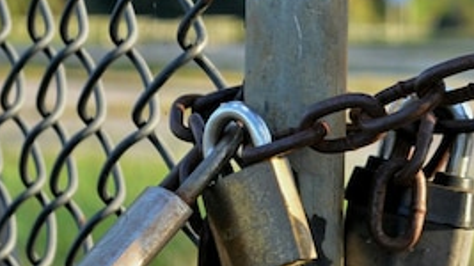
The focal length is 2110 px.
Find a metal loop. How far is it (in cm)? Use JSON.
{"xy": [380, 201], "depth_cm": 95.7}
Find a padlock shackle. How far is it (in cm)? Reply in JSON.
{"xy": [460, 142], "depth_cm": 97.4}
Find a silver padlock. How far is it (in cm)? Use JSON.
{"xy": [434, 245], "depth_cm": 96.6}
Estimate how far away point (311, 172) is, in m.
0.962
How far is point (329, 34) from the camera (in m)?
0.969
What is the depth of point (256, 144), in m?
0.954
